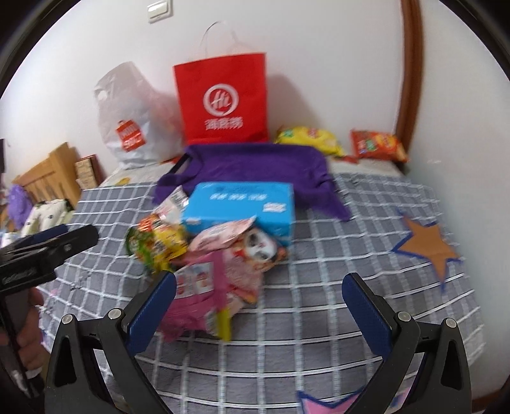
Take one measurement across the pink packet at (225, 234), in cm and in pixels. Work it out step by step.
Real span ~ 7.8 cm
Edge pixels: (188, 245), (249, 228)
Apparent span = sqrt((249 - 188)**2 + (245 - 228)**2) = 63 px
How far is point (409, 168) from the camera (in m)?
0.528
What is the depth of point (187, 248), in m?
0.224
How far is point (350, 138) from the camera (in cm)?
53.9
